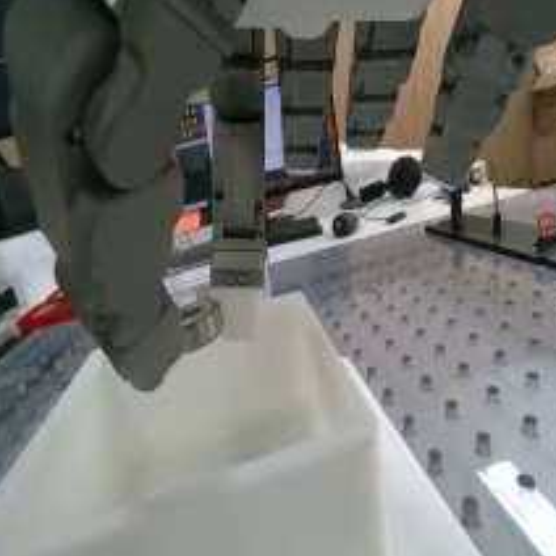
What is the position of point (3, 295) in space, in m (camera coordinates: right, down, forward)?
(-0.668, 0.031, 0.880)

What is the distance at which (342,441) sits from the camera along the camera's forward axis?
96 millimetres

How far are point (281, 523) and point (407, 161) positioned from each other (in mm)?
1158

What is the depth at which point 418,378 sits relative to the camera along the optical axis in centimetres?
21.2

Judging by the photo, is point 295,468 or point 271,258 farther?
point 271,258

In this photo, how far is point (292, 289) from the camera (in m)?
0.406

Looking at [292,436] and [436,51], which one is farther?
[436,51]

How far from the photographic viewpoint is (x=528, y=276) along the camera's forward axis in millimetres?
302

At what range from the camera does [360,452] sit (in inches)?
3.77

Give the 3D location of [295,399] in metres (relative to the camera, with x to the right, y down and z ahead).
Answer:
(0.009, 0.050, 0.196)

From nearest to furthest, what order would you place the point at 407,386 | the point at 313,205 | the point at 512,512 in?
the point at 512,512, the point at 407,386, the point at 313,205

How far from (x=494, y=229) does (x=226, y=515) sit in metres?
0.417

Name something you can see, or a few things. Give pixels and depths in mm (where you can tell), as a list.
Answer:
- white container (289, 507): 96 mm
- small metal ring-shaped bearing (200, 326)

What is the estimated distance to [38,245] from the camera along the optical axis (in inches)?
41.53

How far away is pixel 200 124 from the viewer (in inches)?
43.82

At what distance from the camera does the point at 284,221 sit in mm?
1124

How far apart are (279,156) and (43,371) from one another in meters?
0.876

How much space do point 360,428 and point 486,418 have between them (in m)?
0.112
